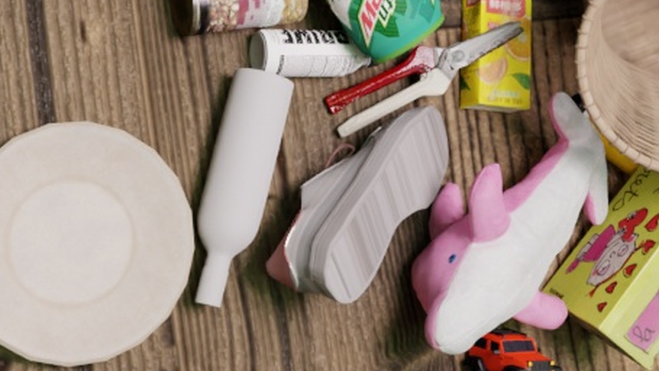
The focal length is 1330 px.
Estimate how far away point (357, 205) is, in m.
1.101
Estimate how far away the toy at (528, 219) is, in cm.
119.2
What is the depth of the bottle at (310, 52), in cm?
116.5
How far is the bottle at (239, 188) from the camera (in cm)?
110.6
